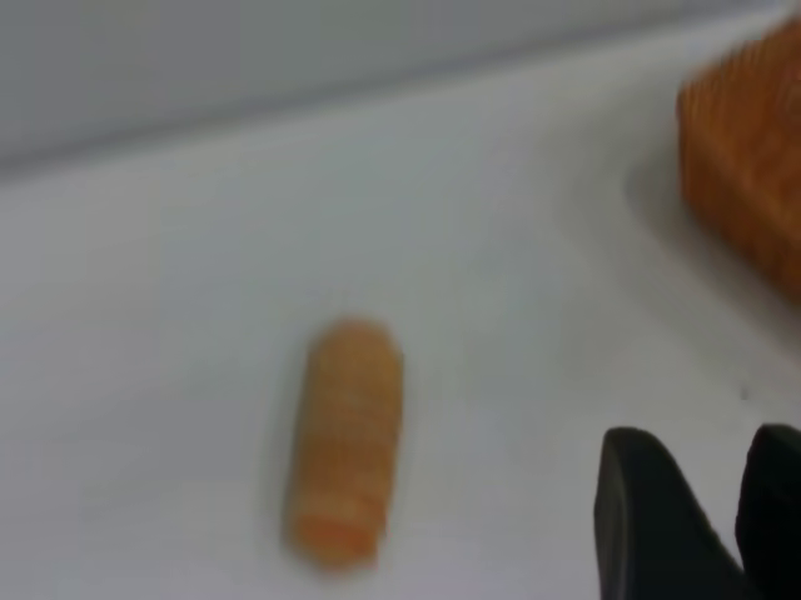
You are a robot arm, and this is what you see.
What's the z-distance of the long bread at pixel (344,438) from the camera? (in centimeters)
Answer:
43.4 centimeters
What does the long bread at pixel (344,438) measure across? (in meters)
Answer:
0.060 meters
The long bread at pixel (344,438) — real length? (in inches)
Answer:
6.0 inches
